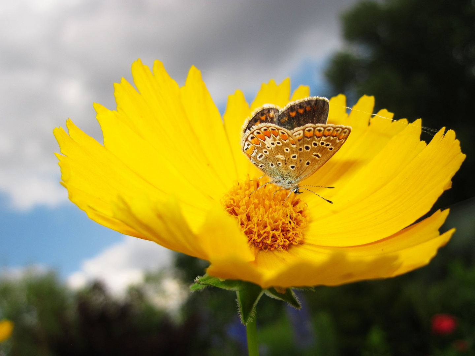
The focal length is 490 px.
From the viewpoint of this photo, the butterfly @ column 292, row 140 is 9 centimeters away.
